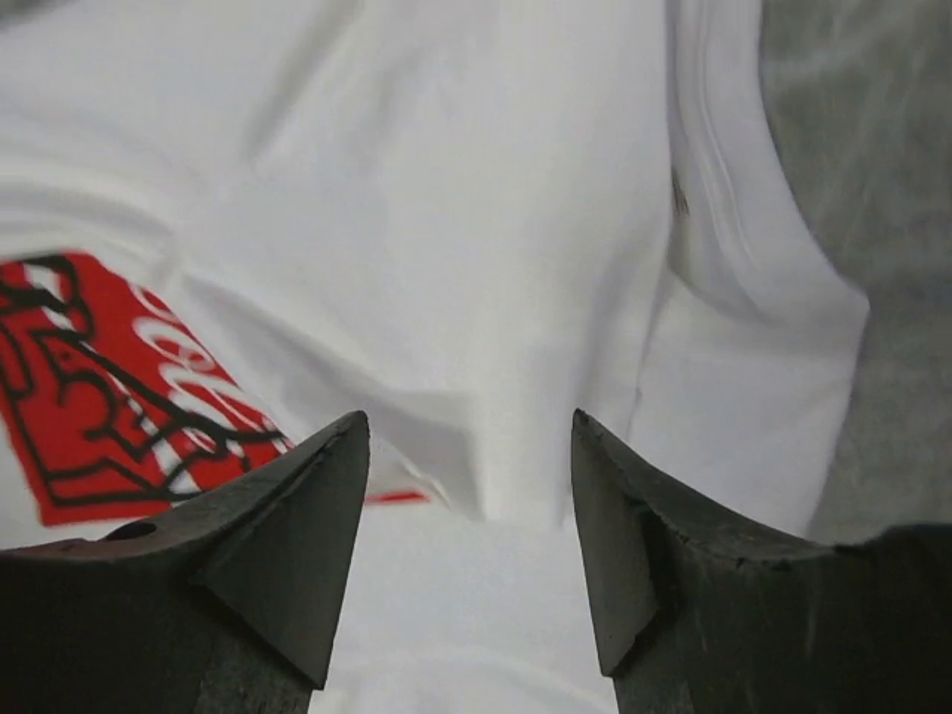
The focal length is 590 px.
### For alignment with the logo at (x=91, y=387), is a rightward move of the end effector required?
no

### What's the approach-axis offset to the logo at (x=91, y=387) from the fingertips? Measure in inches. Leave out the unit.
4

